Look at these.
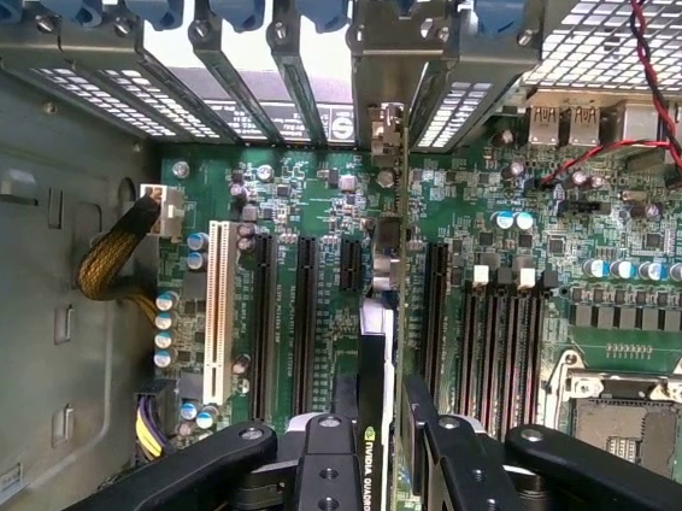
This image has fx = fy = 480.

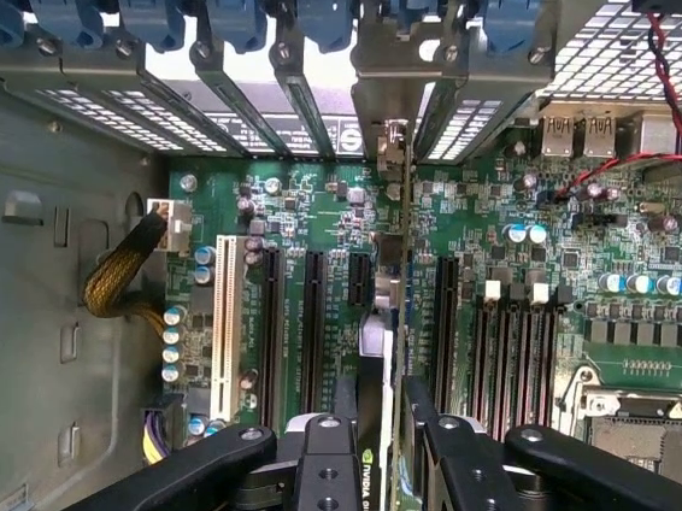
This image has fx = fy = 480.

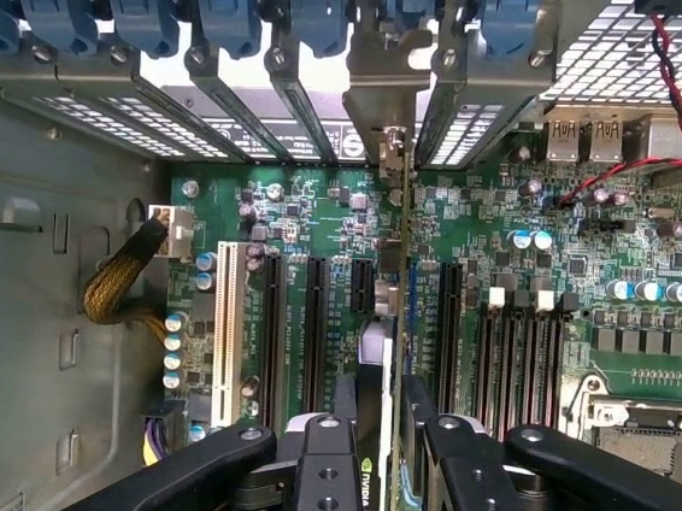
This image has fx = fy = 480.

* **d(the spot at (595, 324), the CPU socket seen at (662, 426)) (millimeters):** 55
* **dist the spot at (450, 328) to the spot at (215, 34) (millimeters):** 157
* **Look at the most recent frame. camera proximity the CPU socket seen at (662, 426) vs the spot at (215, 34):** spot at (215, 34)
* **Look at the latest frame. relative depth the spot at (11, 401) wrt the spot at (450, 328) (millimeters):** -69
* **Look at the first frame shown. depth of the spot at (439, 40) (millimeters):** 121
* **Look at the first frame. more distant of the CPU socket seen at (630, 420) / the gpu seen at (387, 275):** CPU socket
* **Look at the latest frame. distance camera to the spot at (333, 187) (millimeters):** 227
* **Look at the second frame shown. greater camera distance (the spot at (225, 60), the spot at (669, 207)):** spot at (669, 207)
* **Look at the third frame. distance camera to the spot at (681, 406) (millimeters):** 207
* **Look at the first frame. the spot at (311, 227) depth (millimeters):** 233
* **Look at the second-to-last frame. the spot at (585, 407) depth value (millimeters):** 218
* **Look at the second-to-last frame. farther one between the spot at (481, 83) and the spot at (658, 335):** spot at (658, 335)
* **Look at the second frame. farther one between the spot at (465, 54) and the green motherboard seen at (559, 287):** green motherboard seen at (559, 287)
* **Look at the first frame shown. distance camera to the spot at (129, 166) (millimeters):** 221
